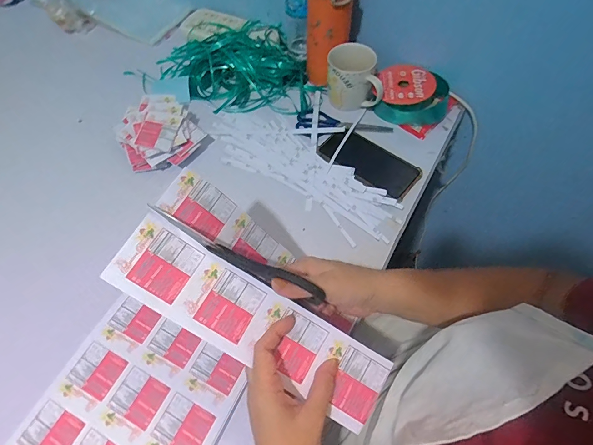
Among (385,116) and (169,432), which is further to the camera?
(385,116)

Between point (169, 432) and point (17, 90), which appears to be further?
point (17, 90)

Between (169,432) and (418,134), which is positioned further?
(418,134)

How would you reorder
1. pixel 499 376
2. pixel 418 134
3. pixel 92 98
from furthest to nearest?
pixel 92 98 → pixel 418 134 → pixel 499 376

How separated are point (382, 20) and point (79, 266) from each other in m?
0.667

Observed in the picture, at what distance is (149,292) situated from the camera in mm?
332

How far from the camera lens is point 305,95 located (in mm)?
693

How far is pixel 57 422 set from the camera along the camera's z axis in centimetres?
40.9

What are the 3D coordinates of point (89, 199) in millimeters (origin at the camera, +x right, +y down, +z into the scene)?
(-345, -38, 586)

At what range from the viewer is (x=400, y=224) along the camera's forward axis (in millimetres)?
537

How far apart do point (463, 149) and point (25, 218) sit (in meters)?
0.803

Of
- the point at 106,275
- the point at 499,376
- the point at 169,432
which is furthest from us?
the point at 169,432

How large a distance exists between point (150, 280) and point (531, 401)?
317 mm

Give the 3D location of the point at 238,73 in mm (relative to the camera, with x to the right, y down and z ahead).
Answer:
(-116, -295, 698)

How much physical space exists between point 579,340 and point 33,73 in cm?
104.3

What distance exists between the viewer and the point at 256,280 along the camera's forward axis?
13.97 inches

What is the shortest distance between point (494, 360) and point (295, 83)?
59.6cm

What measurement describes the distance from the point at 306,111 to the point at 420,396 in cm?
52.8

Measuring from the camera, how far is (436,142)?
0.621 metres

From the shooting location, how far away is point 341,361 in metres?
0.357

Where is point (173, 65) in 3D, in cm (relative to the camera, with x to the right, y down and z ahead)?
(-26.0, -33.0, 74.1)

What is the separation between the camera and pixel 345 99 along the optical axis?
65.2cm

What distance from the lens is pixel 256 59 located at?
0.701 m
